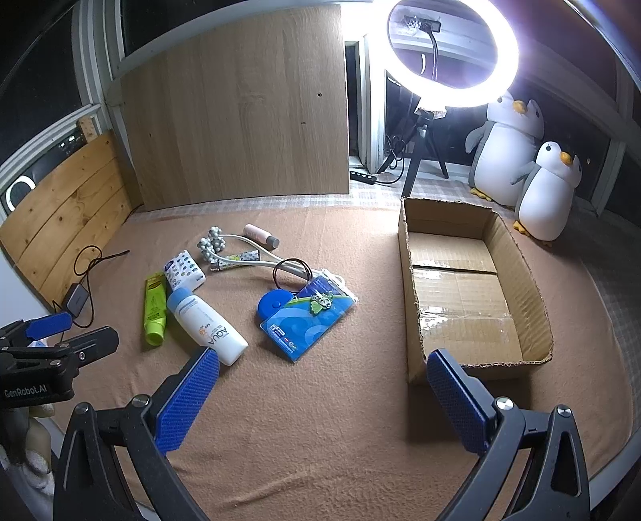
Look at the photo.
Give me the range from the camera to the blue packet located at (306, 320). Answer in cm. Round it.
29 cm
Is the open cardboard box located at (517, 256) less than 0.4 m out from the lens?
Yes
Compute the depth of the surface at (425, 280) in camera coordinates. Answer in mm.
320 mm
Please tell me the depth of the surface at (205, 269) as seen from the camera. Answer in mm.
378 mm
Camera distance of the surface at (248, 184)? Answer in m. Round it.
0.50 m
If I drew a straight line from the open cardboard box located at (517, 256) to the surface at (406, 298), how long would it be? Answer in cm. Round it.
18 cm
